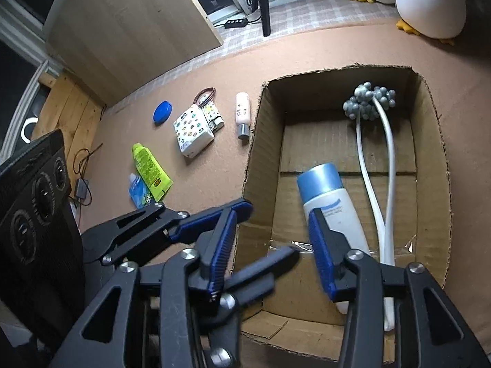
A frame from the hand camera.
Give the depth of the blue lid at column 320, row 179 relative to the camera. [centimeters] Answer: 19.2 cm
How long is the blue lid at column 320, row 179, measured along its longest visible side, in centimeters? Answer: 4.1 cm
